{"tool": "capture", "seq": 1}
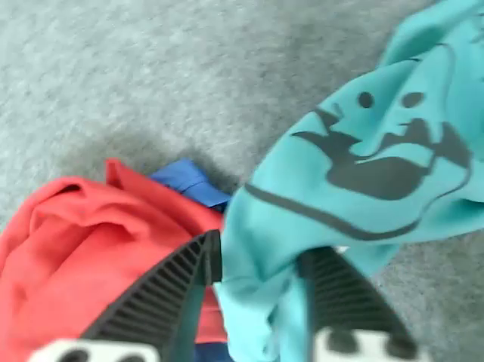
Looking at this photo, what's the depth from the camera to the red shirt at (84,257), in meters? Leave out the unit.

0.193

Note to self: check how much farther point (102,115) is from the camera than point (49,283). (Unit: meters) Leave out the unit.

0.078

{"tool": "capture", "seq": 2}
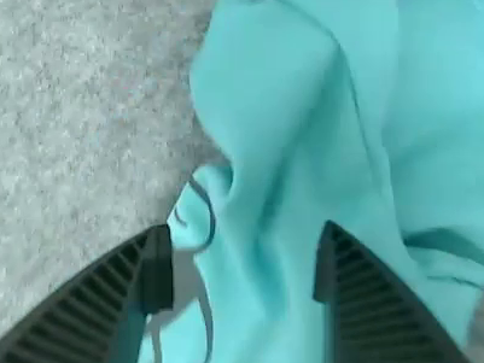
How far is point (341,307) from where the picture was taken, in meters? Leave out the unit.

0.103

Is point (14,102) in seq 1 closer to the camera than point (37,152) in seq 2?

no

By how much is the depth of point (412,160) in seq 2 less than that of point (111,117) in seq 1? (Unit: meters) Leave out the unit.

0.077

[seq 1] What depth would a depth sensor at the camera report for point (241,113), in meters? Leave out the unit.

0.248

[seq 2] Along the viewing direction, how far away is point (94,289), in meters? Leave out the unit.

0.106

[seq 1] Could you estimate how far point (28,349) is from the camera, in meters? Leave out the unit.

0.189

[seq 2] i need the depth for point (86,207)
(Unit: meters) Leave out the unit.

0.245

